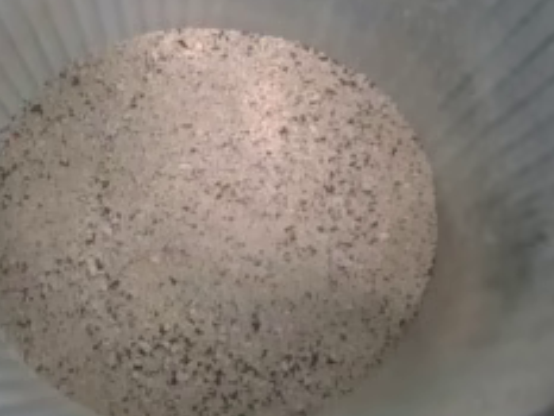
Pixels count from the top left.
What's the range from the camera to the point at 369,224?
~157 mm.

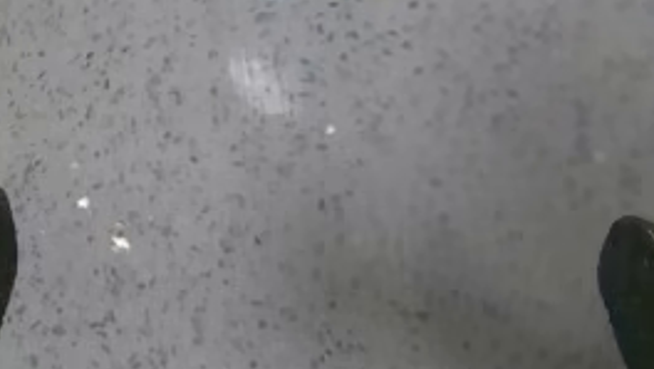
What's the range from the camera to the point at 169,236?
~281 mm.

